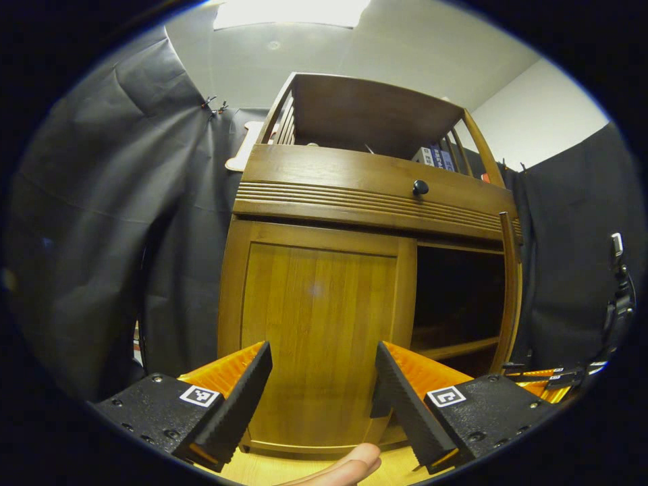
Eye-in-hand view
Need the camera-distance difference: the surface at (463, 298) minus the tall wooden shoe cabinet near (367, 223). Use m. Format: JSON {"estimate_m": 0.190}
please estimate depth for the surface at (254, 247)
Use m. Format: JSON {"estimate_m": 0.267}
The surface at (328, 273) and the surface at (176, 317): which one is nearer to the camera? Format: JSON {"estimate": "surface at (328, 273)"}
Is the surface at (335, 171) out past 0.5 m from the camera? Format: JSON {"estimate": false}
